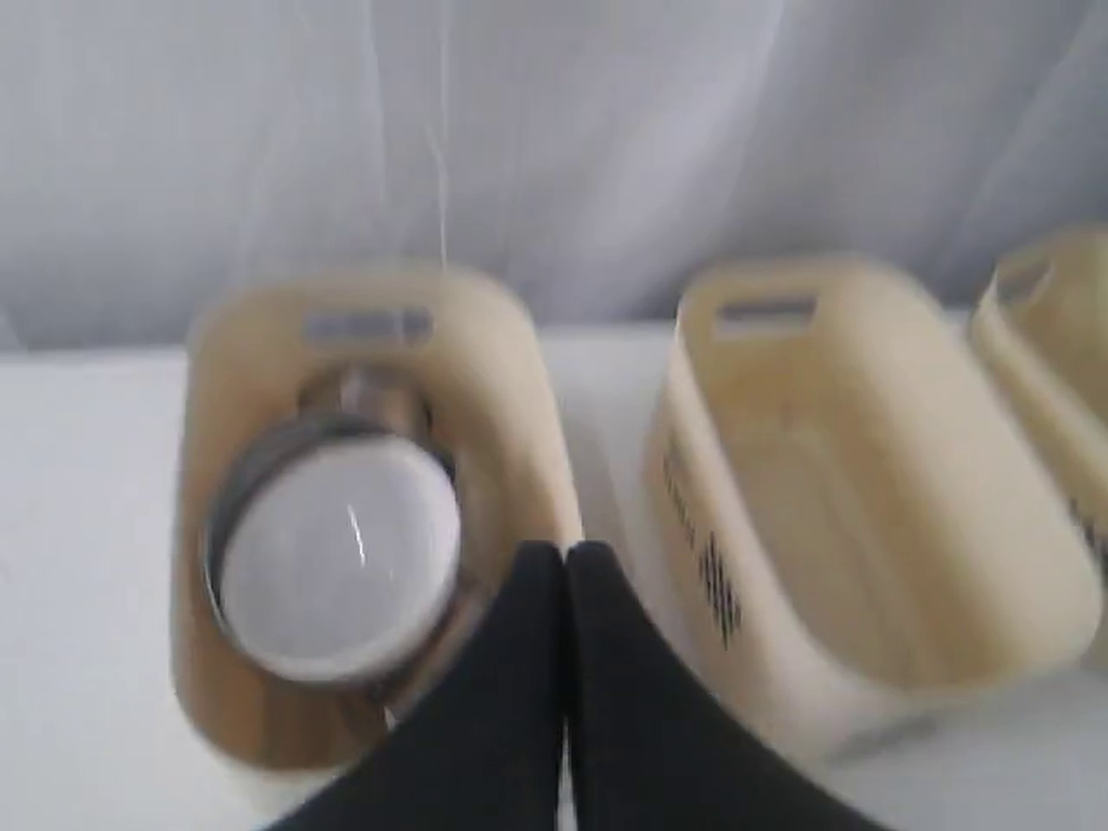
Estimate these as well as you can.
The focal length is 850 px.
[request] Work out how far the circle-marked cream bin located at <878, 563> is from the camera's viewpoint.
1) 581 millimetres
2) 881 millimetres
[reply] 1
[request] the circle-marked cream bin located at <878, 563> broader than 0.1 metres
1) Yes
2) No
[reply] 1
